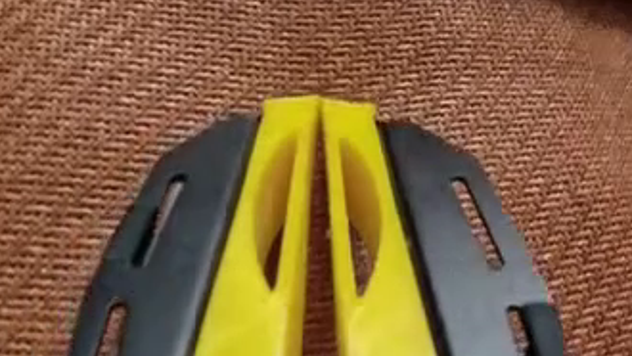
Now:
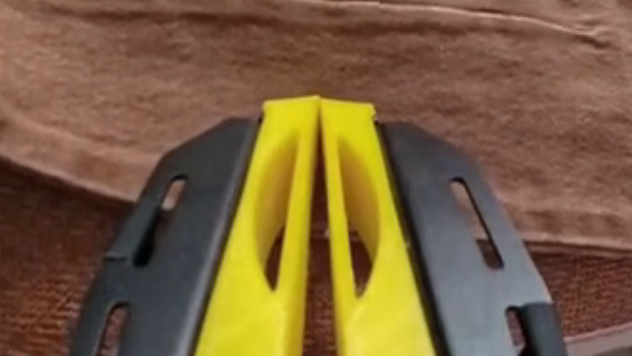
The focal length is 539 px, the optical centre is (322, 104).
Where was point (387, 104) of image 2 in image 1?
out of view
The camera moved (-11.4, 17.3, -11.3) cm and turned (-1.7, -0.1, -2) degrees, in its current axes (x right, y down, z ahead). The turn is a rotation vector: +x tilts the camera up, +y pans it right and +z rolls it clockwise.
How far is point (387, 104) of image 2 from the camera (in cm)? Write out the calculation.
Match in image 1: out of view, so can't triangulate
Estimated depth ≈ 29.1 cm
